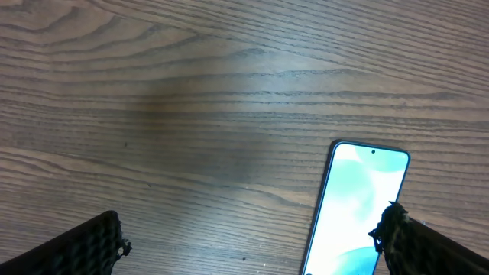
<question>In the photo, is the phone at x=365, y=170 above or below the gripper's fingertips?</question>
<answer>In the photo, the phone at x=365, y=170 is above the gripper's fingertips.</answer>
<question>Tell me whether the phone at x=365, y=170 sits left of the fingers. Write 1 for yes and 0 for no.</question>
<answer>0</answer>
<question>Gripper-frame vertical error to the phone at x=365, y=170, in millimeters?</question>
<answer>Go 55mm down.</answer>
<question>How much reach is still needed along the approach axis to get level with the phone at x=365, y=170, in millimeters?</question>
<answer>The phone at x=365, y=170 is 122mm ahead.</answer>
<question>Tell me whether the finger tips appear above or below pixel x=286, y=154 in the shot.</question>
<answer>The finger tips appear below pixel x=286, y=154 in the shot.</answer>
